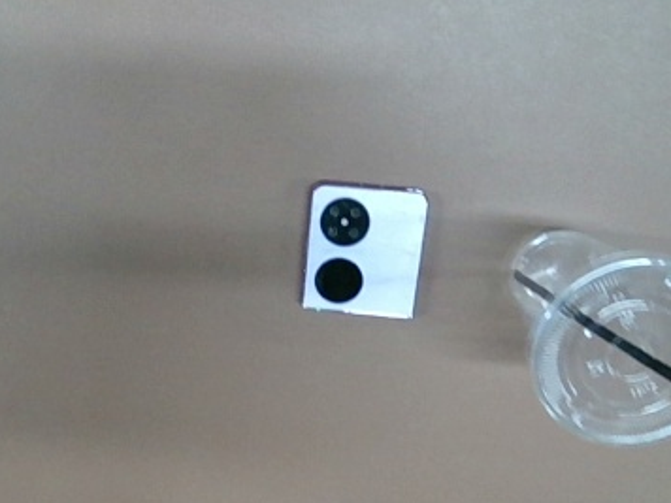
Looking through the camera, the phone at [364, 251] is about 489 millimetres away.
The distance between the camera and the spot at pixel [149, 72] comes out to 466 millimetres.
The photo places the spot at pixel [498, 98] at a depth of 467 millimetres.
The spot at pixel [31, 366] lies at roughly 521 millimetres from the camera.
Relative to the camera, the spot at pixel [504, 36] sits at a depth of 457 millimetres.
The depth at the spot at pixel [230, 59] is 464 millimetres.
